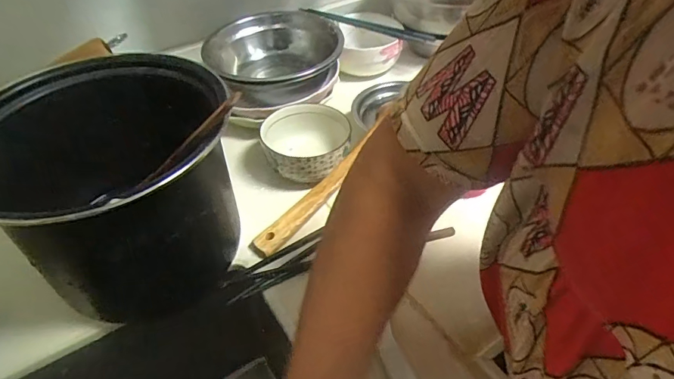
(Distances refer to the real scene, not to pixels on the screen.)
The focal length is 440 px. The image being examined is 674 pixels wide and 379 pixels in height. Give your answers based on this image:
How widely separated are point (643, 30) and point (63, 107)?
43.5 cm

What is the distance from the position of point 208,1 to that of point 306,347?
0.602m

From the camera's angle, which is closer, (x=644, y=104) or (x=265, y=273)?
(x=644, y=104)

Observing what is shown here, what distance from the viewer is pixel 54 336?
38.5 cm

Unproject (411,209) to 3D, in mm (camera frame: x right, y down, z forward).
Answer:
(48, 13, 278)

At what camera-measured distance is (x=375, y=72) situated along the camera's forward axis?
2.216 ft

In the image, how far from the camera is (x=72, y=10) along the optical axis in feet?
2.566

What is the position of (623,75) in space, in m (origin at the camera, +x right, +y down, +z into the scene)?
(0.104, -0.041, 0.159)

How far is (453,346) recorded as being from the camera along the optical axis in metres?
0.376

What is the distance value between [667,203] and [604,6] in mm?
75

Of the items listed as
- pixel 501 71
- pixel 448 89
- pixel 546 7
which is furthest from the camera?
pixel 448 89

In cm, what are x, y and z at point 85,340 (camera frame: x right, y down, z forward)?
(-22.6, 13.6, 38.8)

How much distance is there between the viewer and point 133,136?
1.436 feet

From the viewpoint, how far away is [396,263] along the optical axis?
28.5 centimetres

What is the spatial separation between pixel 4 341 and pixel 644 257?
47.6cm

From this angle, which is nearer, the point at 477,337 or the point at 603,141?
the point at 603,141

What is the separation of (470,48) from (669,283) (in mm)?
133

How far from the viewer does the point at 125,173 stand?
17.99 inches

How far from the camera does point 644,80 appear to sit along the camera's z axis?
0.504 ft

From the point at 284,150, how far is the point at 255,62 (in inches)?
6.81

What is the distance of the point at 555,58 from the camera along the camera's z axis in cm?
18.8

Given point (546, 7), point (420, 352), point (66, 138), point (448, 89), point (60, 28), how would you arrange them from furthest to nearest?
point (60, 28) > point (66, 138) > point (420, 352) > point (448, 89) > point (546, 7)

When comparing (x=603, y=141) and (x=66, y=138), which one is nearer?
(x=603, y=141)
